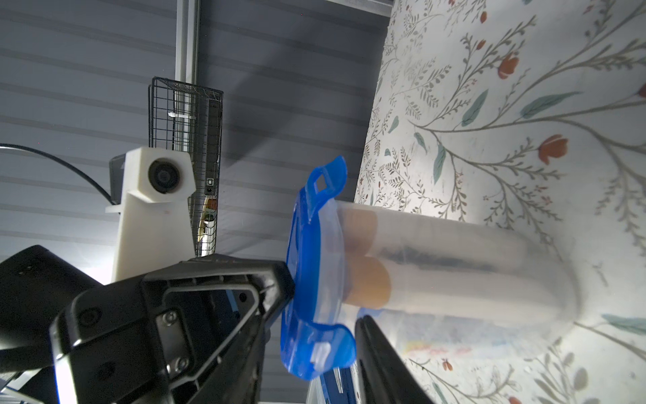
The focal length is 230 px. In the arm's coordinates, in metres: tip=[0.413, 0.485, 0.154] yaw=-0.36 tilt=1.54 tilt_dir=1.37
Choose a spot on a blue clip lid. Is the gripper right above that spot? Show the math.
Blue clip lid: pixel (303, 266)
Where the gripper would land: (401, 338)
Offset right in the picture ≈ 0.018 m (as if seen from straight overhead; perspective puts the point's pixel left of the landing spot)
Offset up in the picture ≈ 0.014 m
Picture right, in the arm's axes = (cos(yaw), sin(yaw)) = (cos(-0.36), sin(-0.36)) = (0.936, -0.352)
Picture up, in the arm's axes = (-sin(yaw), cos(yaw)) = (0.352, 0.936)
Move = offset right * picture right + offset up * picture up = 0.018 * (0.936, -0.352) + 0.014 * (0.352, 0.936) = (0.022, 0.007) m
Goal = tip + move = (0.413, 0.485) + (0.022, 0.007) = (0.435, 0.492) m
Distance to move = sqrt(0.022^2 + 0.007^2) = 0.023 m
Lined up (within 0.02 m)? 0.023 >= 0.02, so no
